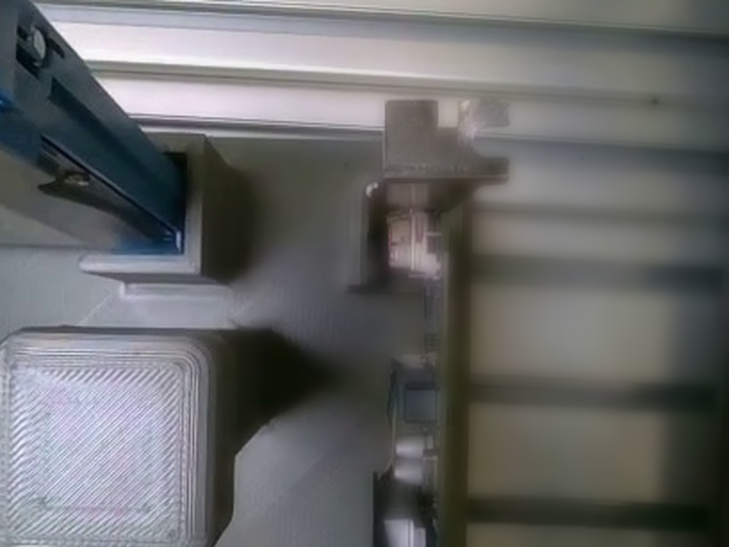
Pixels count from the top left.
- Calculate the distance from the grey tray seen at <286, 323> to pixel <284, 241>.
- 0.027 meters
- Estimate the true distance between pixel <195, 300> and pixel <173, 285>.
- 0.008 meters
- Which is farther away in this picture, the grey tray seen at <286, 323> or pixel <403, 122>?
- The grey tray seen at <286, 323>
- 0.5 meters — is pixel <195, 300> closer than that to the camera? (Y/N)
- Y
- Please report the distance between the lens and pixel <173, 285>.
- 0.225 meters
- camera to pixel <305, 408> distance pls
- 0.223 meters
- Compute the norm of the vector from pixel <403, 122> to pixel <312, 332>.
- 0.128 meters
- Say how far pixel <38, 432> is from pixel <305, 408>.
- 0.145 meters
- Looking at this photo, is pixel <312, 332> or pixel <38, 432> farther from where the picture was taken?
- Pixel <312, 332>
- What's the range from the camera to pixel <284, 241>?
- 0.228 meters
